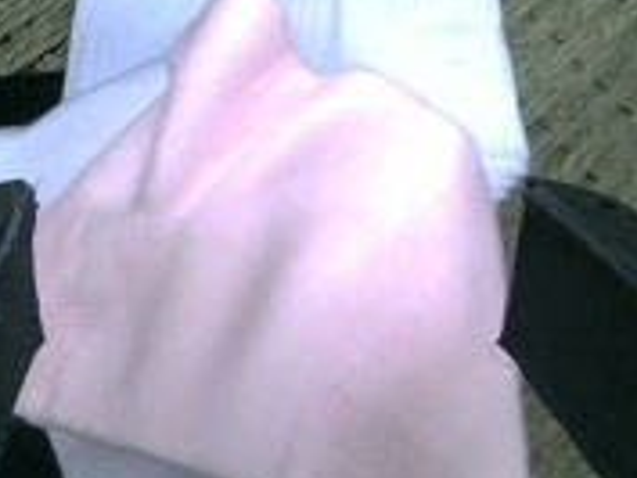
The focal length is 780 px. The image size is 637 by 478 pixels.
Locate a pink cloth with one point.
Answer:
(300,292)

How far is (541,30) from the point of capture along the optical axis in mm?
241

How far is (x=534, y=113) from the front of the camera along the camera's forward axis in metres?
0.23

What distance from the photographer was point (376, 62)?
215mm

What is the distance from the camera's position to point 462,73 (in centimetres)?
22.3

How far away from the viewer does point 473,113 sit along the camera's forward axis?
22.1 centimetres

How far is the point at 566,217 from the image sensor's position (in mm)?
94

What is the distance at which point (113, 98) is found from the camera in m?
0.17

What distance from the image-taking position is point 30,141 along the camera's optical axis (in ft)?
0.56

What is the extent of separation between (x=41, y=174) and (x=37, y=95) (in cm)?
3.5

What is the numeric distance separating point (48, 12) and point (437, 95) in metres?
0.11

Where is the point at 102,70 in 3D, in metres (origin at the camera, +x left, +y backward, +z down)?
(0.055, -0.193, -0.043)

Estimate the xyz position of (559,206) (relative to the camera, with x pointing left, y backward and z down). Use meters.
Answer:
(-0.027, -0.096, -0.004)
